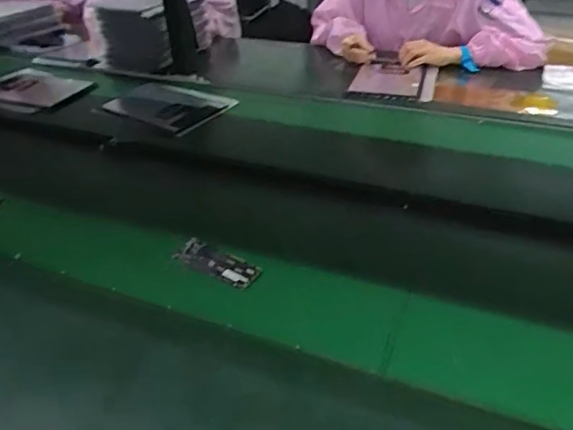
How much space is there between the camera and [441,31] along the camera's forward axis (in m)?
1.307

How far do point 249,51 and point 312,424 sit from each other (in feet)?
4.071

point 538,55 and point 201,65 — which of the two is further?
point 201,65

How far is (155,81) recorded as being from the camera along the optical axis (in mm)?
1219

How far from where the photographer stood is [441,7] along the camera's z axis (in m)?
1.283

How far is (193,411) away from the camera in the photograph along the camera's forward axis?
1.559 ft

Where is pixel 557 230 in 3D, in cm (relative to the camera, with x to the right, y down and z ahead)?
(37.1, 2.1, 68.2)

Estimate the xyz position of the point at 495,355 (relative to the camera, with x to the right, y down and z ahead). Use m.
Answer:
(0.210, 0.142, 0.501)

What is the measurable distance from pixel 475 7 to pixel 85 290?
3.784 ft

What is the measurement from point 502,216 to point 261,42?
104.0 centimetres

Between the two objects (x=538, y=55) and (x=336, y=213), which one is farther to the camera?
(x=538, y=55)

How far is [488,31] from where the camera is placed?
48.23 inches

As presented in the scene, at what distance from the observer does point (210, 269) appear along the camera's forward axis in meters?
0.645

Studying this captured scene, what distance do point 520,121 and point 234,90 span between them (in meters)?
0.616

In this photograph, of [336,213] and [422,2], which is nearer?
[336,213]

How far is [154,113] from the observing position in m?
1.038

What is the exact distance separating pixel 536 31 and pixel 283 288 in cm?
97.7

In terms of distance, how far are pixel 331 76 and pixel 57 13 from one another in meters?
0.961

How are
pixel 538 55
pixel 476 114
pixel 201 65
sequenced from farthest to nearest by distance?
pixel 201 65
pixel 538 55
pixel 476 114

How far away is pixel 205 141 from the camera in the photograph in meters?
0.942

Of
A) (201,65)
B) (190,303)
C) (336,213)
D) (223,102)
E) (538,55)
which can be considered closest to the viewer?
(190,303)

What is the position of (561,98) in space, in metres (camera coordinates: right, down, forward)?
(0.575, -0.245, 1.044)

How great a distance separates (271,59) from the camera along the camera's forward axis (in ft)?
4.893
